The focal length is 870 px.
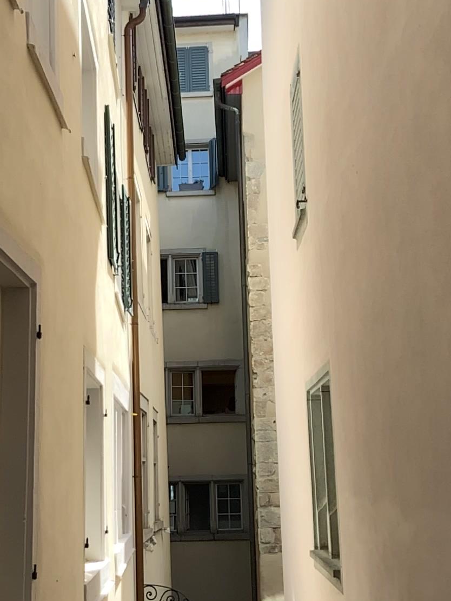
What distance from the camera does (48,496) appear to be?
437 cm

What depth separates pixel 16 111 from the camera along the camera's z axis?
385cm

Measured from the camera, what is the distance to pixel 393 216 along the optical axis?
11.7ft

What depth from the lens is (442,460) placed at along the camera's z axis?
9.67 ft

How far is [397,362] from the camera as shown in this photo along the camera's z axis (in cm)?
359

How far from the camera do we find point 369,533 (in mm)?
4350

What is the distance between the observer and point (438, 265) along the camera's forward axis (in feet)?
9.61

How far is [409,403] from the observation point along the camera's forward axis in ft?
11.1

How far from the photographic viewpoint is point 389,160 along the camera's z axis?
3632mm
